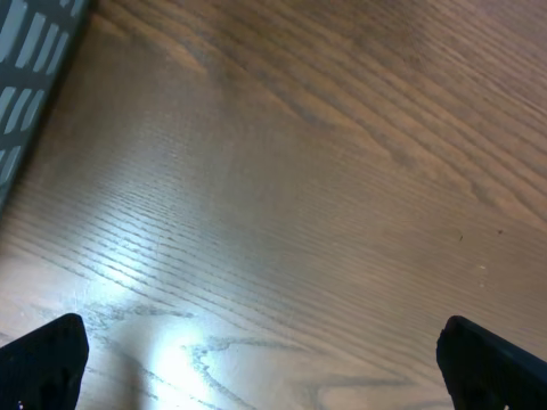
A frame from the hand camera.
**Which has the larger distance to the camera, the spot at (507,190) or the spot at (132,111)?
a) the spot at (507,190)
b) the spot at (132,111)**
a)

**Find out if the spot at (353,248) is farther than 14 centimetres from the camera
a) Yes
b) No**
a)

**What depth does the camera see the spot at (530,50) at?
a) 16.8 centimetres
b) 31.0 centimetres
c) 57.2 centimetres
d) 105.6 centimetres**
b)

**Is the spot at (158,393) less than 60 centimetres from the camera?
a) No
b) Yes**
b)

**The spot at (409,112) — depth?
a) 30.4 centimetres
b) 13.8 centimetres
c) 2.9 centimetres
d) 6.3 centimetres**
a)

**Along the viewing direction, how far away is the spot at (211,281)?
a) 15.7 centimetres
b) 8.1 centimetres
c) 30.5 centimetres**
c)

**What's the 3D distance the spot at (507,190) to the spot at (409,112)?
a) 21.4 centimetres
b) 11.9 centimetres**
b)

